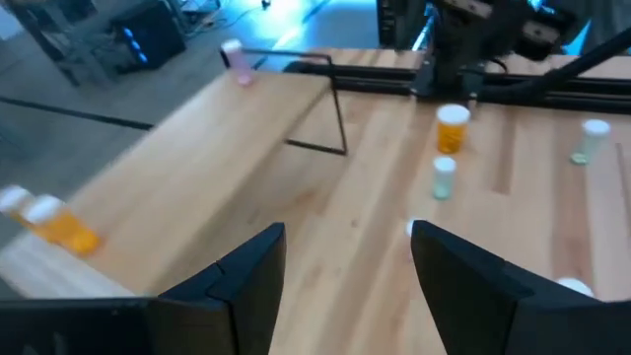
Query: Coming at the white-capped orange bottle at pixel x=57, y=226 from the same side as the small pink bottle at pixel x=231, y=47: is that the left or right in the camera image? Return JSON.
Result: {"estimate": "right"}
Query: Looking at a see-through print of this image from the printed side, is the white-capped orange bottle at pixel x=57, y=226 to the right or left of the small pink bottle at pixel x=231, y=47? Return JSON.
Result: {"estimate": "left"}
